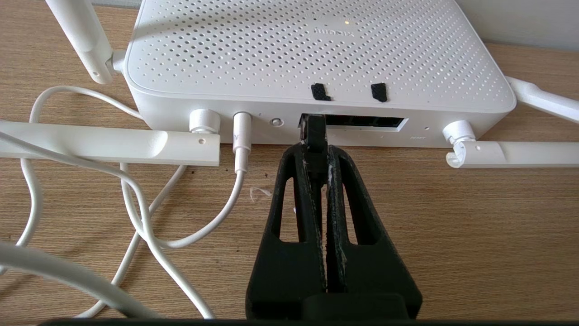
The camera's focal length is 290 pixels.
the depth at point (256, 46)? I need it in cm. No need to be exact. 14 cm
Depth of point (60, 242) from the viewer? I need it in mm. 116 mm
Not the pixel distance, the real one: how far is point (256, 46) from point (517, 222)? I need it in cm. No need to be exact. 16 cm
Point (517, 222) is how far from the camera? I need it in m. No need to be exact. 0.15 m
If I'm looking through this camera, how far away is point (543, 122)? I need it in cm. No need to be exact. 19 cm
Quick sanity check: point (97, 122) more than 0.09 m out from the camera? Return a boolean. true
